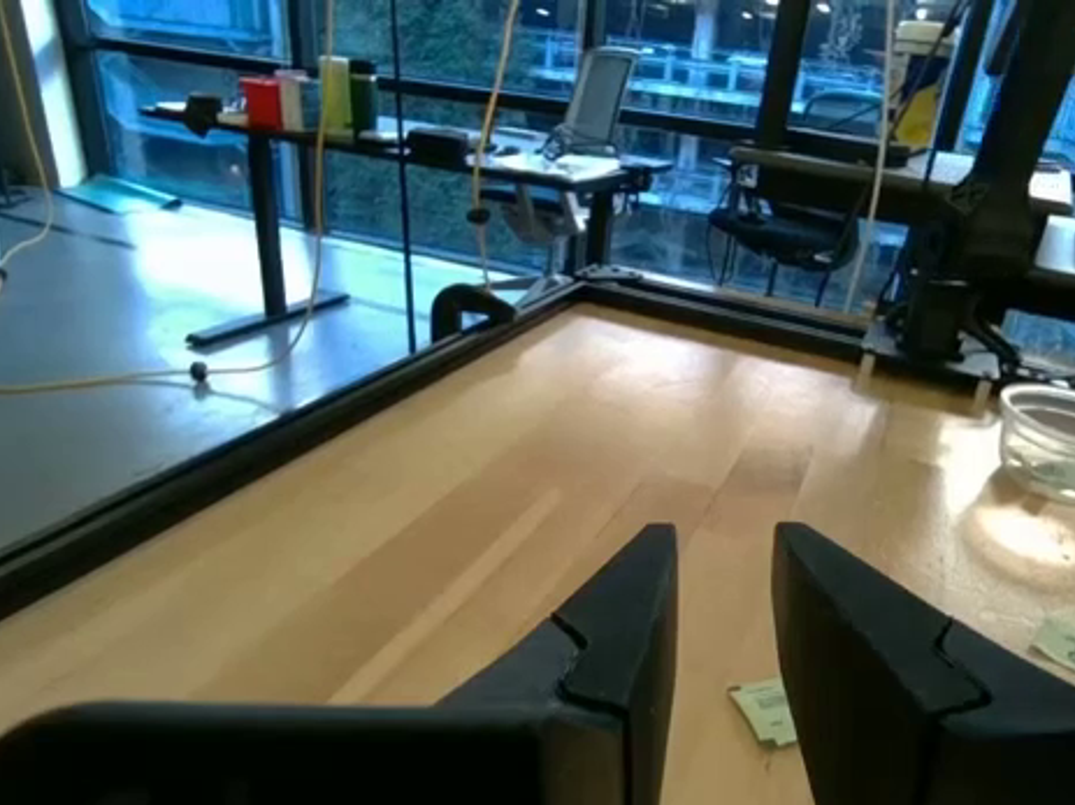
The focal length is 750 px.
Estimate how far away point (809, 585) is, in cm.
8.5
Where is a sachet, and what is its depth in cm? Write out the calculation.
Position in the image: (762, 711)
Endpoints: (754, 684), (772, 749)
Size in pixels = sqrt((772 - 754)^2 + (749 - 684)^2) = 67 px
Physical size ≈ 2.9 cm
Depth = focal length * physical size / size in pixels = 750 * 2.9 / 67 = 32.5 cm
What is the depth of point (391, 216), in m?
3.397
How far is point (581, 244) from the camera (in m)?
2.754
